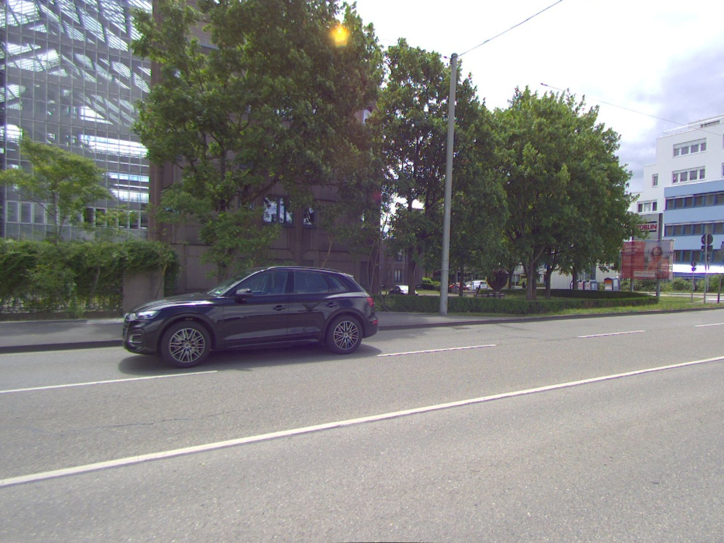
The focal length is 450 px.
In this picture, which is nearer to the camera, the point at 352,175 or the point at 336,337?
the point at 336,337

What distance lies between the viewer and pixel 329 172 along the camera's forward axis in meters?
14.8

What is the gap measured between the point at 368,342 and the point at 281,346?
70.1 inches

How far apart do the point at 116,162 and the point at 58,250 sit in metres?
29.8

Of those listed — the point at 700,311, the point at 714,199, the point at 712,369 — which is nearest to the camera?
the point at 712,369

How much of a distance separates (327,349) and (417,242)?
429 inches

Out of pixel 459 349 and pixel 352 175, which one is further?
pixel 352 175

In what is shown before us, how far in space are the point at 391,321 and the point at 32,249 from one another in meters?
11.3

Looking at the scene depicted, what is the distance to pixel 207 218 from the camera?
15.5 m

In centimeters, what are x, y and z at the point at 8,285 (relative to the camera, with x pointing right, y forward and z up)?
(-1031, 1369, -39)

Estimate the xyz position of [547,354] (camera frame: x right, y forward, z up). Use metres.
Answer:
(3.52, 8.25, -1.52)

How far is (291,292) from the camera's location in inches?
329

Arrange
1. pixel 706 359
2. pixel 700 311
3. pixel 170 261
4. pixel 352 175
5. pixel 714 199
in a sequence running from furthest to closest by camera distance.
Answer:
1. pixel 714 199
2. pixel 700 311
3. pixel 170 261
4. pixel 352 175
5. pixel 706 359

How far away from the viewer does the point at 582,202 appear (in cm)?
2392

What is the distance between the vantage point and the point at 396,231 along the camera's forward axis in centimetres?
1894

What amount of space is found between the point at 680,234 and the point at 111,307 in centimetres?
6920

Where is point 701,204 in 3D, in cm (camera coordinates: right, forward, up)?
(4556, 5729, 859)

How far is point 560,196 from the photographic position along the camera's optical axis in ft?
81.0

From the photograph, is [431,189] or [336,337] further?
[431,189]

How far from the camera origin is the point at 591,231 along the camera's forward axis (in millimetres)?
28832

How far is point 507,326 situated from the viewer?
40.9ft

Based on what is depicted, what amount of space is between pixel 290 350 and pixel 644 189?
72.9m

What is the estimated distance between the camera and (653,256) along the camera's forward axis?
1353 inches
